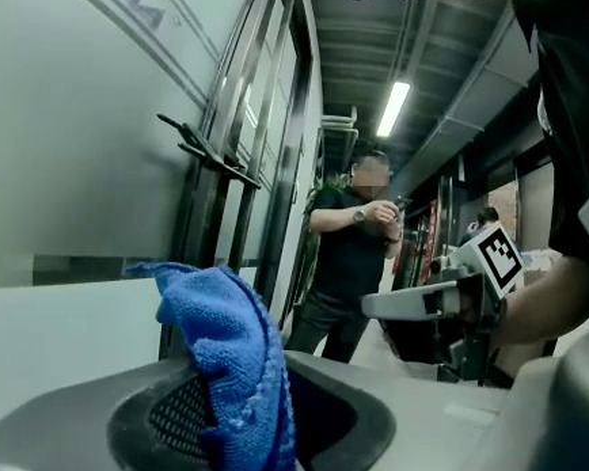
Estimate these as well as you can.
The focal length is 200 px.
Query: Checking: how far is point (87, 272) from my camera right now (millimetres)? Digits only.
Result: 221
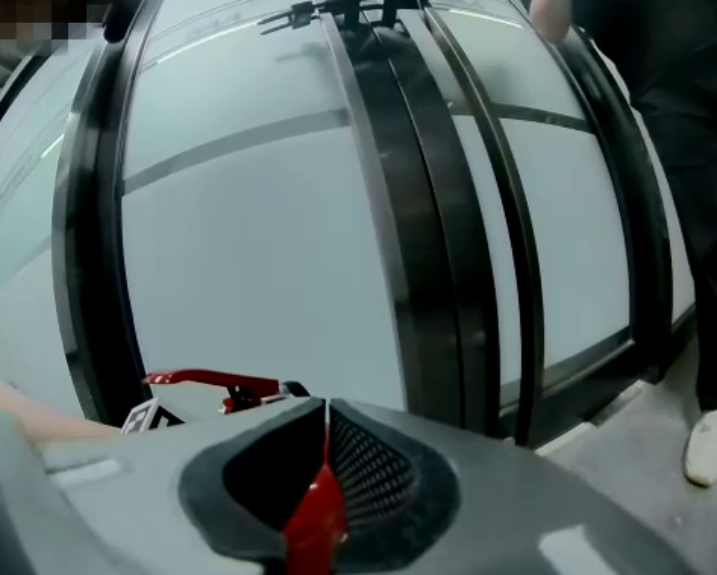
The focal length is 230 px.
Query: Checking: how far is point (326, 140) from my camera right now (millimetres)? Digits only.
Result: 413
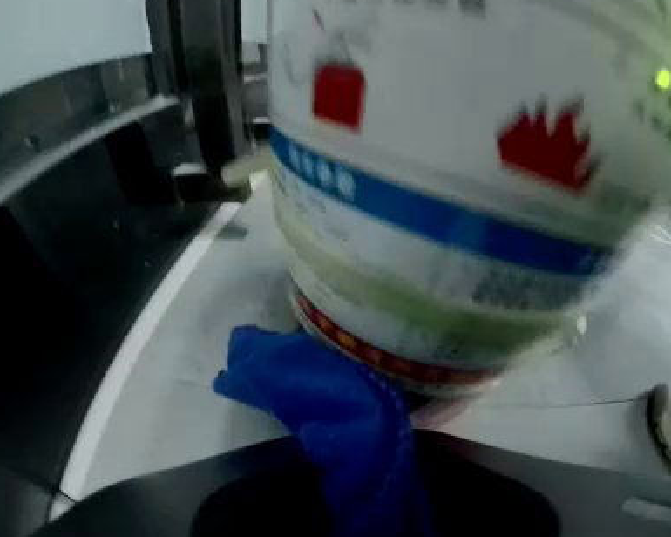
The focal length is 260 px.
Query: Checking: how far is point (140, 286) from my camera right now (millimetres)? Digits only.
Result: 262
